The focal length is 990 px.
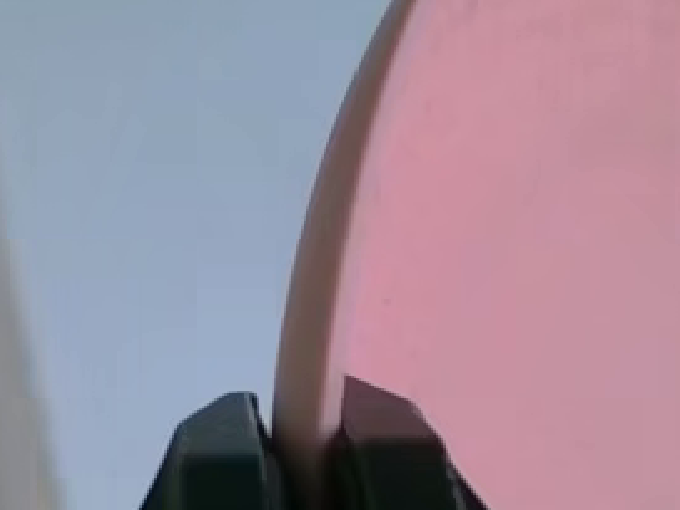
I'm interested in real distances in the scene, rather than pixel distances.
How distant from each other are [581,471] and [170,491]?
8.5 cm

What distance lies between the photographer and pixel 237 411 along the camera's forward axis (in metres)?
0.086

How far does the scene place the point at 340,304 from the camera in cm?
8.4

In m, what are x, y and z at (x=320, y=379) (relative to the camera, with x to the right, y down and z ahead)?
(-0.002, 0.010, 0.082)

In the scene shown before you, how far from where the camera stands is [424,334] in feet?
0.421

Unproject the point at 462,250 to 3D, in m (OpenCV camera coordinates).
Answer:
(0.016, 0.000, 0.136)

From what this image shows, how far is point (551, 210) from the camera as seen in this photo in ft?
0.498

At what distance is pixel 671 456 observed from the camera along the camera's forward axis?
0.158 m

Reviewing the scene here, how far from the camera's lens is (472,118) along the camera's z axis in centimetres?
13.9

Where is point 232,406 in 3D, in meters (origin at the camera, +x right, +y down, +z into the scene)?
(-0.010, 0.014, 0.087)

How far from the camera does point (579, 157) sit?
157 mm

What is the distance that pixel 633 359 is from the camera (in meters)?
0.159

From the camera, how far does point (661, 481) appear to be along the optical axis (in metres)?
0.155
